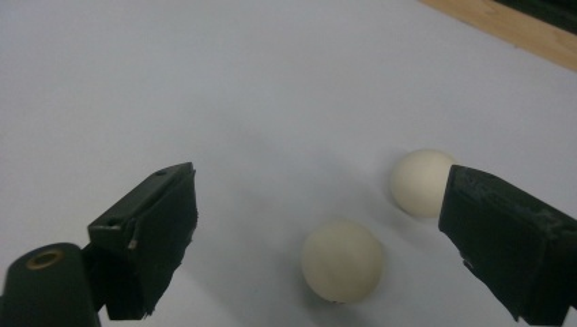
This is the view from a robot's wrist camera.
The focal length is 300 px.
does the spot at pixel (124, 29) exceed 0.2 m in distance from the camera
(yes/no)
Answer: Yes.
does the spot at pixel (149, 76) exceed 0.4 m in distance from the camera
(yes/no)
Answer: No.
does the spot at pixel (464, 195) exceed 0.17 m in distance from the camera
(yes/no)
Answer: No.
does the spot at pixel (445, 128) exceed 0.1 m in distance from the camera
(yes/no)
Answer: Yes.
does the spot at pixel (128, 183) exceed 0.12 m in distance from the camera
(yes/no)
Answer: Yes.
